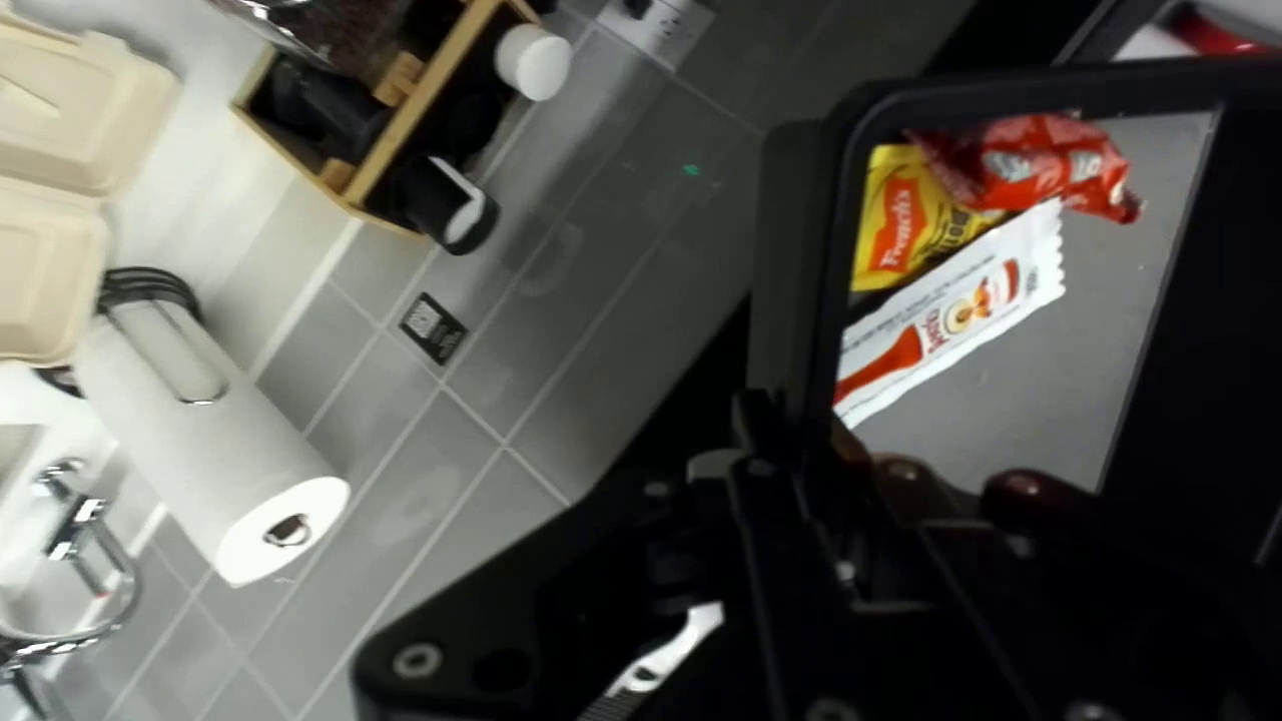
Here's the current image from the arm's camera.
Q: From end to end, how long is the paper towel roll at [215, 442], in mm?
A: It comes to about 300 millimeters.
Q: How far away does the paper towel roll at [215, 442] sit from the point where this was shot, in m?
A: It's roughly 0.667 meters from the lens.
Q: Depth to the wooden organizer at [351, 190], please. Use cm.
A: About 67.7 centimeters.
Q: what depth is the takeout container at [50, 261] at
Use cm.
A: About 65.8 centimeters from the camera.
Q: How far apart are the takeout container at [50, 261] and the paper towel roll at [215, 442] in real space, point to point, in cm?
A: Roughly 21.6 centimeters.
